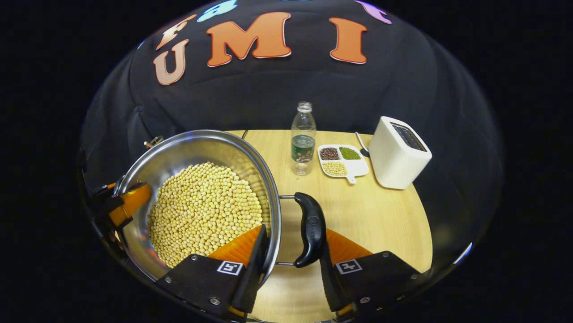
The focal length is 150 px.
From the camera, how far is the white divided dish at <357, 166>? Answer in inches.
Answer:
The white divided dish at <357, 166> sits about 16.5 in away.
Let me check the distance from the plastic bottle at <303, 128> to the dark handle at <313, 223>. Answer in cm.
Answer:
Looks like 23.7 cm.
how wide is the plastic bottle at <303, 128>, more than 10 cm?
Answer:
no
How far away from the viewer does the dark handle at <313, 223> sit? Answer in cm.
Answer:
Around 11.5 cm.
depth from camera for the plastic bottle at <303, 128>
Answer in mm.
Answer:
I'd estimate 293 mm.
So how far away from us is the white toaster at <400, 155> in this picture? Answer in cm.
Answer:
26.7 cm, roughly.
